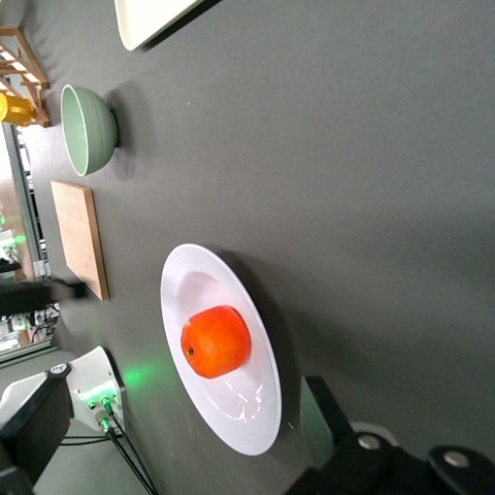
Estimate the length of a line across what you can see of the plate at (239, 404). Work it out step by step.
Actual size ≈ 21.4 cm
Opposite edges: (182, 246), (260, 453)
Size in pixels = √((260 − 182)² + (453 − 246)²) = 221 px
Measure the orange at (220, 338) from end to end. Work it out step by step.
Actual size ≈ 6.7 cm
Opposite edges: (184, 356), (245, 326)
Size in pixels = √((245 − 184)² + (356 − 326)²) = 68 px
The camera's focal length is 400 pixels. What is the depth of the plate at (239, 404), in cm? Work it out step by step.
Distance from the camera = focal length × actual size ÷ size in pixels = 400 × 21.4 ÷ 221 = 38.7 cm
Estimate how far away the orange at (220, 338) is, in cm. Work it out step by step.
Distance from the camera = focal length × actual size ÷ size in pixels = 400 × 6.7 ÷ 68 = 39.4 cm
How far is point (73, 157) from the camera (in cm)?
64.5
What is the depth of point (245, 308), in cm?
36.4
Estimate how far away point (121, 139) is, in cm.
59.1
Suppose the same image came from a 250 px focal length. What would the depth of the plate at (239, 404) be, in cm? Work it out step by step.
Distance from the camera = focal length × actual size ÷ size in pixels = 250 × 21.4 ÷ 221 = 24.2 cm
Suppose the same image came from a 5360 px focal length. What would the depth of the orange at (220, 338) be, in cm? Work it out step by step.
Distance from the camera = focal length × actual size ÷ size in pixels = 5360 × 6.7 ÷ 68 = 528.1 cm
